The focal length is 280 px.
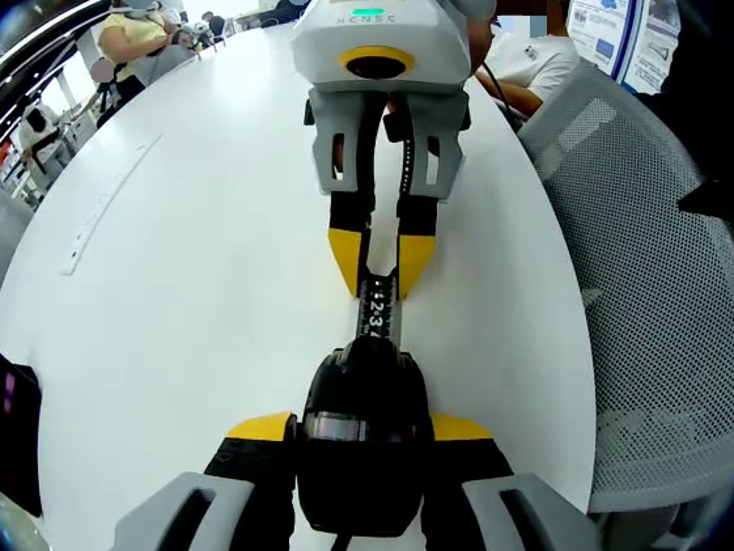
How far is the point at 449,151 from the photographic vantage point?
0.138 metres

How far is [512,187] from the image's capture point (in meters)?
0.254

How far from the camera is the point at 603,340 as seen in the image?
7.11 inches

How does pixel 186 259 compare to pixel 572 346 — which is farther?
pixel 186 259

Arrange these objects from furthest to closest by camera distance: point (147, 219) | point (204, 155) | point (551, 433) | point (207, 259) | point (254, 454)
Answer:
point (204, 155), point (147, 219), point (207, 259), point (551, 433), point (254, 454)

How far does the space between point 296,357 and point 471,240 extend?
16.6 centimetres

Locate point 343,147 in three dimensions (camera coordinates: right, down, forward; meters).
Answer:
(-0.014, -0.075, 0.149)

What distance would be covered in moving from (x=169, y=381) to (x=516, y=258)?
30.1 cm

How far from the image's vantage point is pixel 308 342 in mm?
182

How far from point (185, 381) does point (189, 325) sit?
4.6cm

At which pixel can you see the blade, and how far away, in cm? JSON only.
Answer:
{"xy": [376, 313], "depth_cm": 17.9}

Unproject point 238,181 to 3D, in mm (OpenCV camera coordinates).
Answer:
(-139, -104, 267)

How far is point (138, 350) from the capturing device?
0.571 ft

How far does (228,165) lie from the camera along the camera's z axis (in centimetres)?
28.4

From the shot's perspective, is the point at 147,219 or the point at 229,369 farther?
the point at 147,219

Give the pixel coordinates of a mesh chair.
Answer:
(670, 325)

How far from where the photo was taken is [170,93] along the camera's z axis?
528mm

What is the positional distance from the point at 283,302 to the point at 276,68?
23.35 inches

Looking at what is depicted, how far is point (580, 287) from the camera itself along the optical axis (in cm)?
22.5
